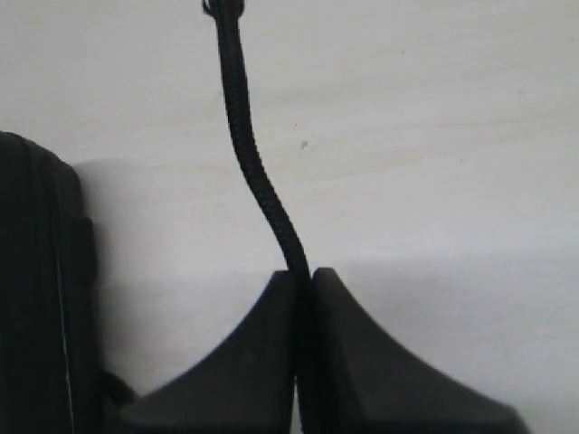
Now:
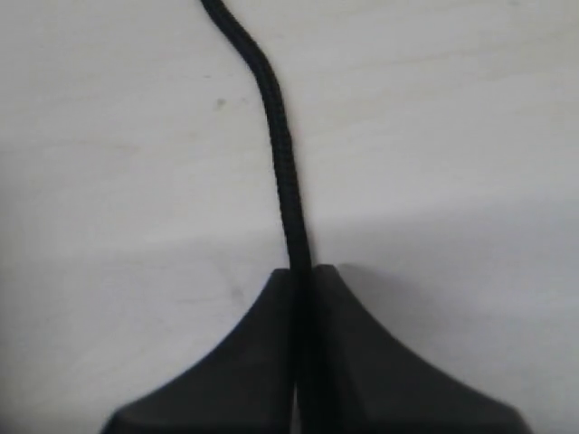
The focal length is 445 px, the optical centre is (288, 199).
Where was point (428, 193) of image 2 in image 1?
[422, 237]
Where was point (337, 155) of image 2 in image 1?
[365, 210]
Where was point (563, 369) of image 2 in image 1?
[502, 348]
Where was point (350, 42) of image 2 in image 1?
[374, 139]
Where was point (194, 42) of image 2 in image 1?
[271, 131]
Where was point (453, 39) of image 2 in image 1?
[438, 142]
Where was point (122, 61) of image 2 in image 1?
[221, 140]
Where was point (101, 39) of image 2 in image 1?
[207, 125]
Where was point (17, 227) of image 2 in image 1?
[143, 248]
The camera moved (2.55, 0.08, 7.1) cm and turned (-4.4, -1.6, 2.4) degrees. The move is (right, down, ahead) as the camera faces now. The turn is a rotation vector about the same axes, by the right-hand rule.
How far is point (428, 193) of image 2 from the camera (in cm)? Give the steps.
In image 1: (422, 237)
Lens distortion: small
Corrected for the turn = (422, 237) rotated by (4.4, 1.6, -2.4) degrees = (436, 197)
Shift in x = 436 - 428 = 8 px, too small to triangulate
Estimated depth ≈ 11.8 cm
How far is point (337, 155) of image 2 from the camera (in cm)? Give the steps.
In image 1: (365, 210)
Lens distortion: small
Corrected for the turn = (365, 210) rotated by (4.4, 1.6, -2.4) degrees = (378, 172)
Shift in x = 378 - 337 = 41 px
Pixels from centre = 378 - 288 = 90 px
Depth = (focal length · move right - pixels from centre · move ahead) / shift = (445 · 2.55 - 90 · 7.1) / 41 = (1134.75 - 639) / 41 = 495.75 / 41 = 12.1 cm
